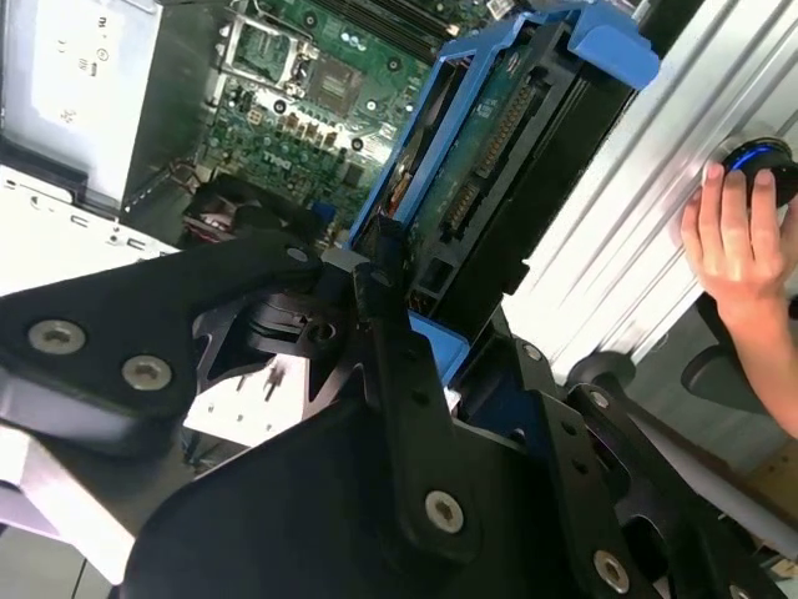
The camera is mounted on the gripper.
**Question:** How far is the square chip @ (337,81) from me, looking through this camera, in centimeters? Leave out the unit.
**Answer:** 41.9

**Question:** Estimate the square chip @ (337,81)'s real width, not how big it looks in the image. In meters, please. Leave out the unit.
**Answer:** 0.040

